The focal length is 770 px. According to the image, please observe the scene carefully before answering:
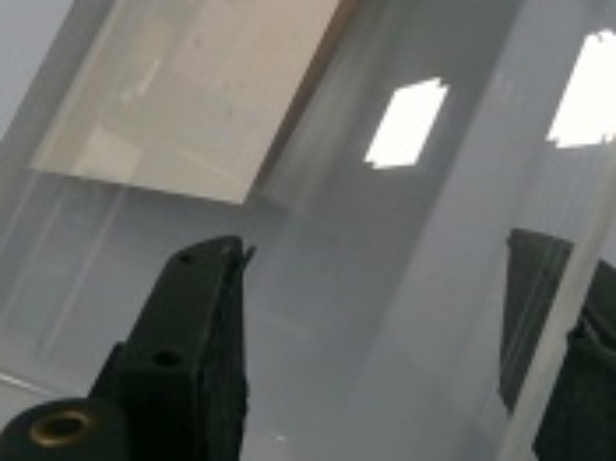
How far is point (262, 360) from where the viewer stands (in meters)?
0.18

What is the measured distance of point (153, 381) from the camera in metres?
0.07

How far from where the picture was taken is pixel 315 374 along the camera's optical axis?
16.7 cm

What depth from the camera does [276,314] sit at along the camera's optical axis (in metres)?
0.18

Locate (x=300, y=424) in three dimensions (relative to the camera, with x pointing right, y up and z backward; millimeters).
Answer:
(-2, -42, -164)

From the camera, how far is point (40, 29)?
0.30 meters

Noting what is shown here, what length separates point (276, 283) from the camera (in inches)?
7.18

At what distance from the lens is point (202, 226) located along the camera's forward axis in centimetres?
20.2

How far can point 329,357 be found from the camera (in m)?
0.17

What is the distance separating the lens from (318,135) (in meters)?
0.19
